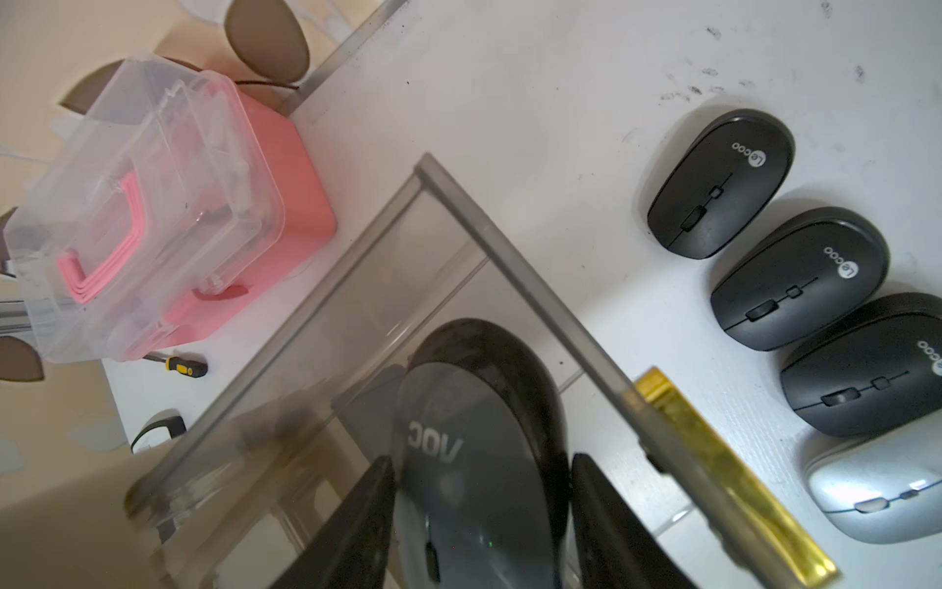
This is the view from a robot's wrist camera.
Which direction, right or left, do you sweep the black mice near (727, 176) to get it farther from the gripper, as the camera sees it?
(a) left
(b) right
(b)
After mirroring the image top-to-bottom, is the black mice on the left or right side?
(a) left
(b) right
(b)
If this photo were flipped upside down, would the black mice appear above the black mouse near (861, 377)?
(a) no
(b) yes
(a)
